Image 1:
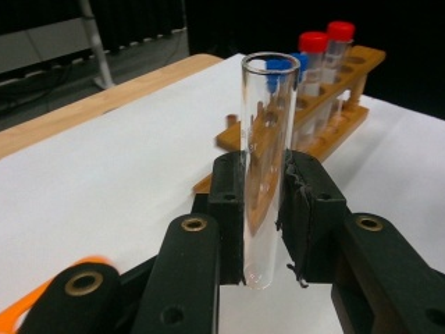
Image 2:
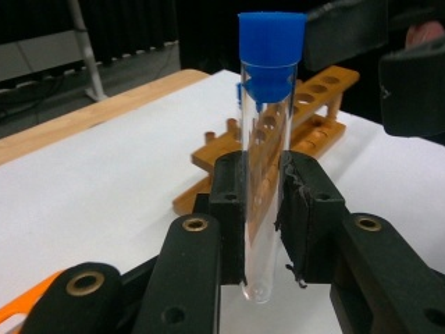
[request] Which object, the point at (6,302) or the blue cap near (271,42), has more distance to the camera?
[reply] The point at (6,302), I'd say.
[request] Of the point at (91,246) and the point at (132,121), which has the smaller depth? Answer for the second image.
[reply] The point at (91,246) is in front.
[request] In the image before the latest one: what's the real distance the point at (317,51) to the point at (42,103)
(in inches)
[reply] Best guess: 72.5 inches.
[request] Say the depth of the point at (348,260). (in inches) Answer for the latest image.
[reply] I'd estimate 2.6 inches.
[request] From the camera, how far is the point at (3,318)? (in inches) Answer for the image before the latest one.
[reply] The point at (3,318) sits about 6.3 inches away.
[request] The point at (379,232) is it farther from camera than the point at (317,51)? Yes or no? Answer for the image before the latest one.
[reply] no
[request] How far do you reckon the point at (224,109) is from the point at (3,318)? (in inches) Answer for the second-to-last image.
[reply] About 12.3 inches.
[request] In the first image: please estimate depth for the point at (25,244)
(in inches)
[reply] It's roughly 10.0 inches from the lens.
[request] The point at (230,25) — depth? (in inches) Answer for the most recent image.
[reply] Estimated at 50.3 inches.
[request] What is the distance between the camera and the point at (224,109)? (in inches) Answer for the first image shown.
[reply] Approximately 16.0 inches.
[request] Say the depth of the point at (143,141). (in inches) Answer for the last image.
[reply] I'd estimate 15.4 inches.
